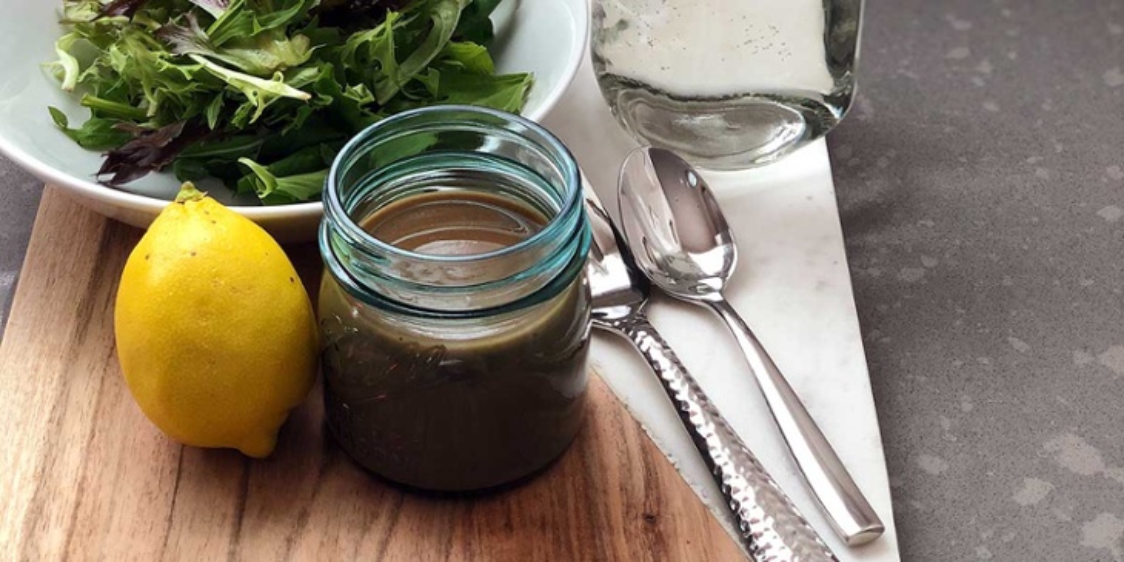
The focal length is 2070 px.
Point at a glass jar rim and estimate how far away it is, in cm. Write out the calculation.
Position in the image: (453, 111)
Opposite edges: (327, 185), (579, 176)
Apparent span = √((579 − 327)² + (185 − 176)²) = 252 px
Physical span ≈ 6.6 cm
Depth = focal length × physical span / apparent span = 2070 × 6.6 / 252 = 54.2 cm
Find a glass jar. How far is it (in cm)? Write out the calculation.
Position in the image: (451, 301)
Opposite edges: (454, 107), (454, 488)
Apparent span = 488 − 107 = 381 px
Physical span ≈ 10.3 cm
Depth = focal length × physical span / apparent span = 2070 × 10.3 / 381 = 56.0 cm
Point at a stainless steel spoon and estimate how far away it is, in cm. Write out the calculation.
Position in the image: (699, 277)
Opposite edges: (632, 154), (866, 539)
Apparent span = √((866 − 632)² + (539 − 154)²) = 451 px
Physical span ≈ 14.5 cm
Depth = focal length × physical span / apparent span = 2070 × 14.5 / 451 = 66.6 cm
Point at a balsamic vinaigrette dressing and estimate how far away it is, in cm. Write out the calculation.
Position in the image: (464, 367)
Opposite edges: (442, 490), (482, 194)
Apparent span = √((482 − 442)² + (490 − 194)²) = 299 px
Physical span ≈ 8.1 cm
Depth = focal length × physical span / apparent span = 2070 × 8.1 / 299 = 56.1 cm
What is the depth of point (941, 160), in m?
0.813
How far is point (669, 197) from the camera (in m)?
0.681
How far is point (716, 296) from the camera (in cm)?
65.3
